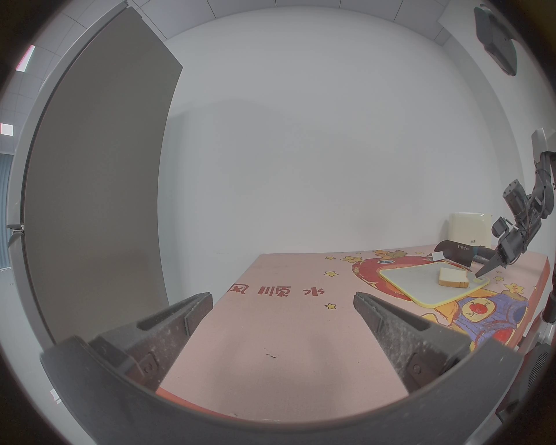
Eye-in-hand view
<question>How far away from the viewer does the surface at (180, 132) sit?</question>
<answer>60.4 cm.</answer>
<question>Depth comparison between the surface at (251, 157) and the surface at (254, 285): which is farther?</question>
<answer>The surface at (251, 157).</answer>
<question>Quick one: depth of the surface at (261, 118)?</question>
<answer>58.6 cm.</answer>
<question>What is the depth value of the surface at (191, 230)?</question>
<answer>59.9 cm.</answer>
<question>Let me know how far beyond the surface at (309, 274) the surface at (209, 229) sits along the viewing direction.</question>
<answer>20.9 cm.</answer>
